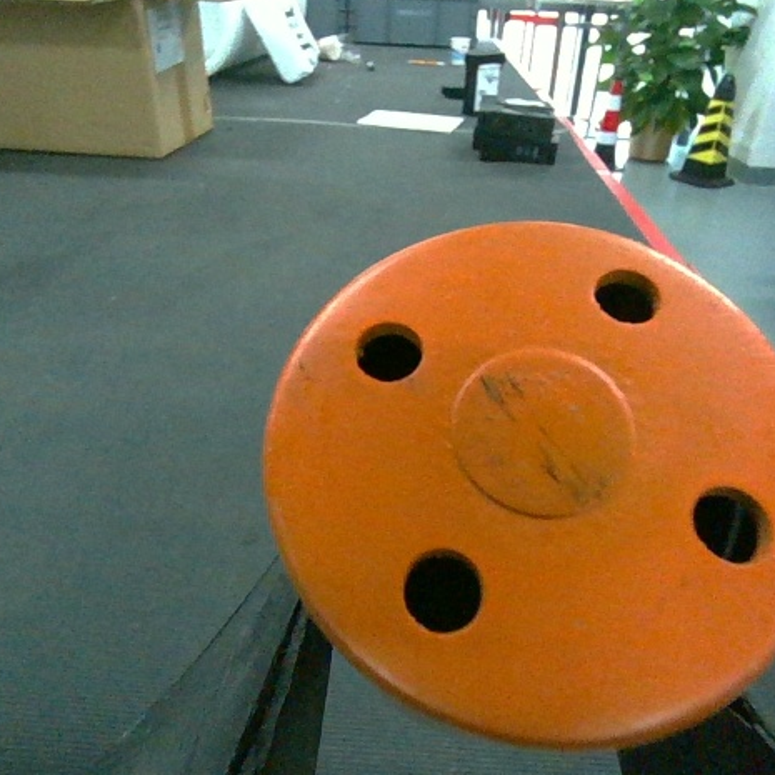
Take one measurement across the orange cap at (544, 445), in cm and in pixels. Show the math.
Physical span ~ 5.5 cm
Edges: (544, 224), (544, 744)
Apparent span = 744 - 224 = 520 px
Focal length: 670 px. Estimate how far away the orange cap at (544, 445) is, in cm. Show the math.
Depth = focal length * physical span / apparent span = 670 * 5.5 / 520 = 7.1 cm
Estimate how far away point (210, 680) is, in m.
0.07
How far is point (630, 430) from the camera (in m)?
0.07
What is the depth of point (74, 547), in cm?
40.2
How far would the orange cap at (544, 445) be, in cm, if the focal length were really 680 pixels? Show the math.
Depth = focal length * physical span / apparent span = 680 * 5.5 / 520 = 7.2 cm
